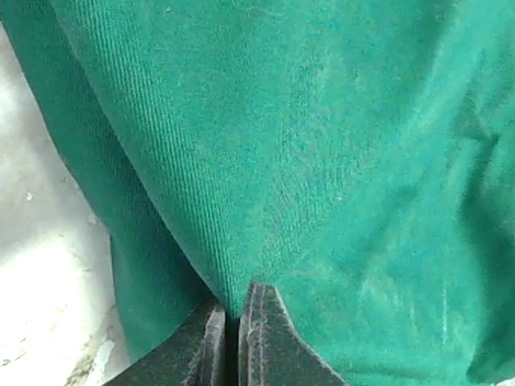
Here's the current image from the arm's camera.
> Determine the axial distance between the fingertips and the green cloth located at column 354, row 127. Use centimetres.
7.0
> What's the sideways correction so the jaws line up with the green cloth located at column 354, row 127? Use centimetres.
right by 3.6
